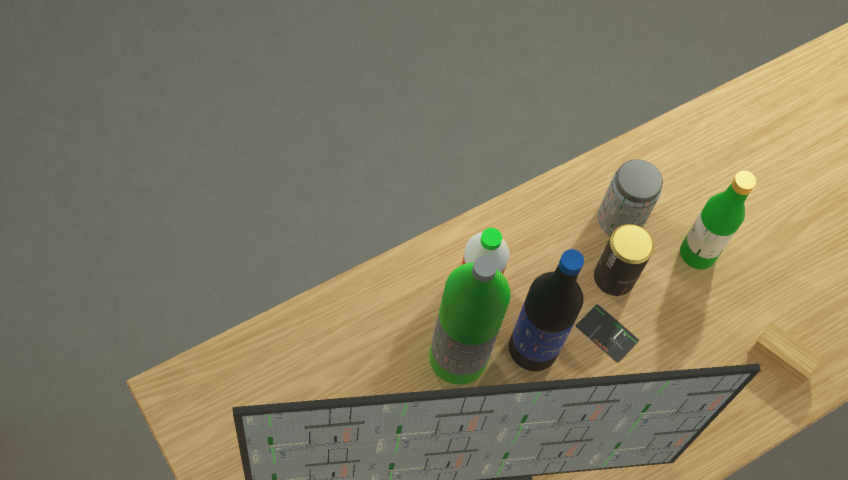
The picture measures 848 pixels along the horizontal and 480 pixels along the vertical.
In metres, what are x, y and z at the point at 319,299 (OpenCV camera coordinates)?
(-0.159, 0.090, 1.772)

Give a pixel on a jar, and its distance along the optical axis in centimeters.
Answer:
(630, 195), 175.0 centimeters

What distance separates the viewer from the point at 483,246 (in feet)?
5.483

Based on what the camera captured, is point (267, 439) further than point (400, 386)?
No

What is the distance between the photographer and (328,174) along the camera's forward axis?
280.2cm

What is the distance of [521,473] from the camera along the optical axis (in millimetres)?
1545

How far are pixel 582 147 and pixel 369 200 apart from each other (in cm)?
55.3

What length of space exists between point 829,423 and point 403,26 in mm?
1420

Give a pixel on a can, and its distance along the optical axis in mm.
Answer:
(623, 259), 1712 mm

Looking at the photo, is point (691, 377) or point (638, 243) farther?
point (638, 243)

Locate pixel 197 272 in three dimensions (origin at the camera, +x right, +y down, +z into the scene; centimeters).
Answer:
(-51.5, 7.4, 265.6)

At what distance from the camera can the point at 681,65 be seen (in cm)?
304.1

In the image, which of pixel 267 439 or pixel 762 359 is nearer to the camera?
pixel 267 439

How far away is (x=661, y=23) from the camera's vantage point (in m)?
3.099

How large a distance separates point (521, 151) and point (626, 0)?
0.575m

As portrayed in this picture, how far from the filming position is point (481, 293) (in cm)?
149.5

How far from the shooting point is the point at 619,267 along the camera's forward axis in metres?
1.732

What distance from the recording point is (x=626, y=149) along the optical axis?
6.377 ft

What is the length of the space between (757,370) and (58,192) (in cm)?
190.2
